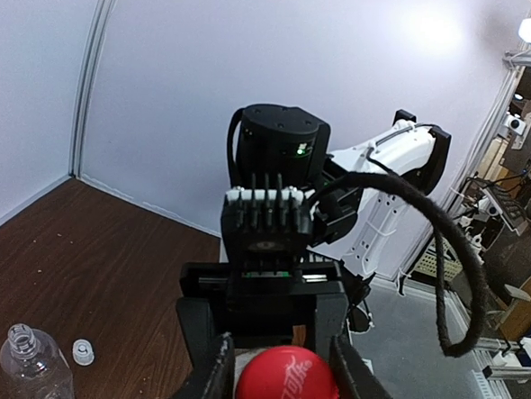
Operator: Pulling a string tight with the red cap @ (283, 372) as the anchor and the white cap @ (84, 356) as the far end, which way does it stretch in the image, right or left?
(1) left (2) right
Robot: (1)
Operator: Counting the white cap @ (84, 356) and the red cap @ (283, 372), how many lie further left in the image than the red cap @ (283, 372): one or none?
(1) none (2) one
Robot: (2)
